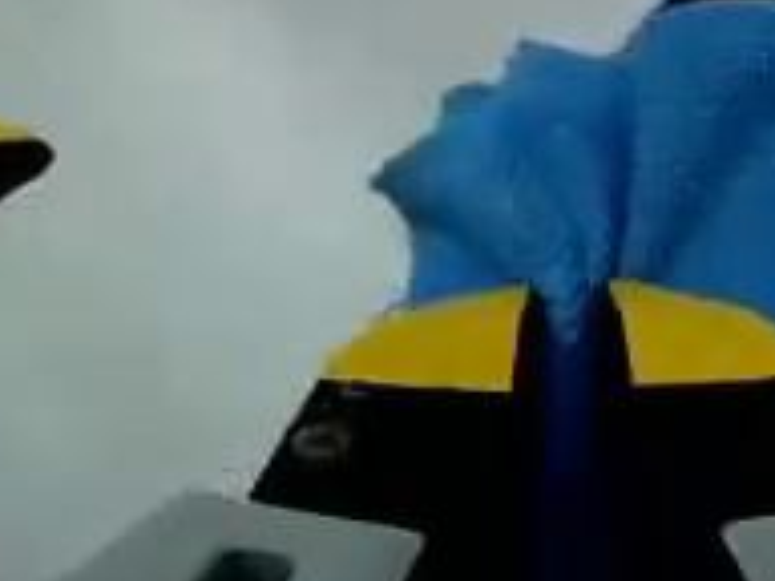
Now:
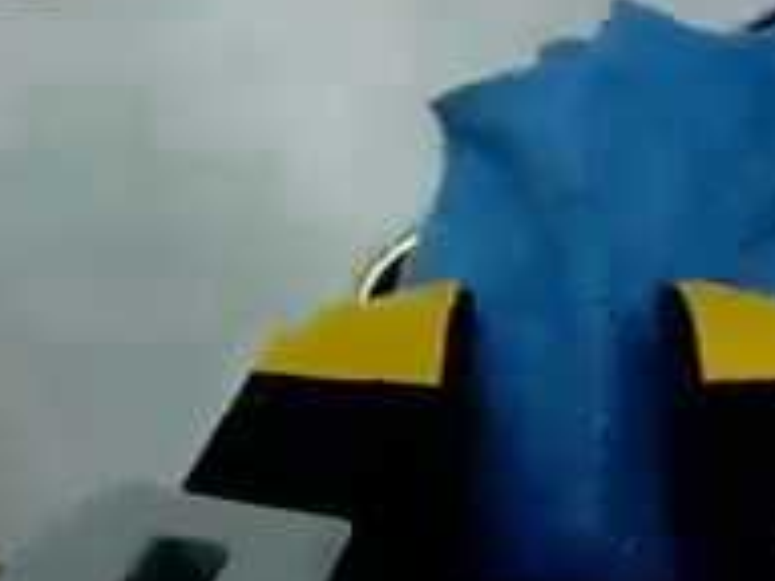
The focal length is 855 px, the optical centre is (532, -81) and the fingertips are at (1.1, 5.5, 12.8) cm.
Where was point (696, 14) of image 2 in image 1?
[591, 42]
